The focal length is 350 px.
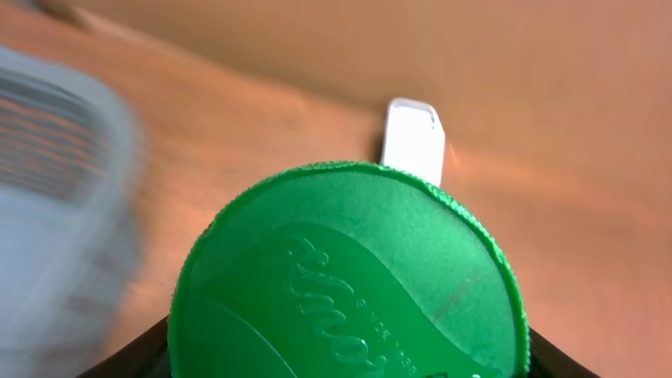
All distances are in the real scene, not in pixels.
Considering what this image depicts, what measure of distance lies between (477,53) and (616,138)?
0.33 metres

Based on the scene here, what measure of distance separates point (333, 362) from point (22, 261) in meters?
0.51

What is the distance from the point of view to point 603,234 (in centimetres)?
70.0

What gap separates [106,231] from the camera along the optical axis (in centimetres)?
44.5

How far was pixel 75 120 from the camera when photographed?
52.4cm

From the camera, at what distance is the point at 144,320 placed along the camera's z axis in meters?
0.44

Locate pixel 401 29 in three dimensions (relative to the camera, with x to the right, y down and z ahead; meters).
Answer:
(0.094, -0.231, 0.508)

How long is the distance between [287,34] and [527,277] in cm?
57.7

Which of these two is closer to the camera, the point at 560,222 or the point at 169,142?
the point at 169,142

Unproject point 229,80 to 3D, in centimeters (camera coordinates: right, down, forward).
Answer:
(-18.7, -19.0, 62.1)

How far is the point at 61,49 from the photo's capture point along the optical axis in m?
0.56

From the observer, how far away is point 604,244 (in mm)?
689

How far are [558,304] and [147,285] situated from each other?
65.6 cm

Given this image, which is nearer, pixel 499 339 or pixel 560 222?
pixel 499 339

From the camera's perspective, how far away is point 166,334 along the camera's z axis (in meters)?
0.07

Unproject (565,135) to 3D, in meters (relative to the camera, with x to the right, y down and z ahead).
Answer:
(0.417, -0.098, 0.633)

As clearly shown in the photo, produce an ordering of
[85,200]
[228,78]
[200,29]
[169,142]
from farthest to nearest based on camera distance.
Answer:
[228,78], [200,29], [169,142], [85,200]

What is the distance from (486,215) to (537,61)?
0.27m

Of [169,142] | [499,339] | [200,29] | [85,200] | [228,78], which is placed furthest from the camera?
[228,78]

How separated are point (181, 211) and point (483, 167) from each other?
0.55m

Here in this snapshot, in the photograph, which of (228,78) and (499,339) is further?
(228,78)

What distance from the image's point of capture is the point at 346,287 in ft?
0.21

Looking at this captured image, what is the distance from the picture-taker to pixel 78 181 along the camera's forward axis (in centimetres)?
49.0
